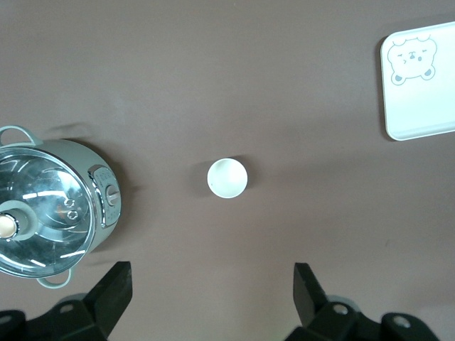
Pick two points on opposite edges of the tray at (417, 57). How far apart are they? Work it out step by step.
Actual span ≈ 22.2 cm
Opposite edges: (418, 28), (418, 137)
Span in pixels = 137 - 28 = 109 px
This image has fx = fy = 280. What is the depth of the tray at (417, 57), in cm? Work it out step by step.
Distance = focal length · actual span / span in pixels = 280 · 22.2 / 109 = 57.0 cm
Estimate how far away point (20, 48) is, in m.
0.557
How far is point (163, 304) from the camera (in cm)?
66.3
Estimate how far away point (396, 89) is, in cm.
58.0
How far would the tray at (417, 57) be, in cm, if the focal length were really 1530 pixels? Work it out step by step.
Distance = focal length · actual span / span in pixels = 1530 · 22.2 / 109 = 311.6 cm
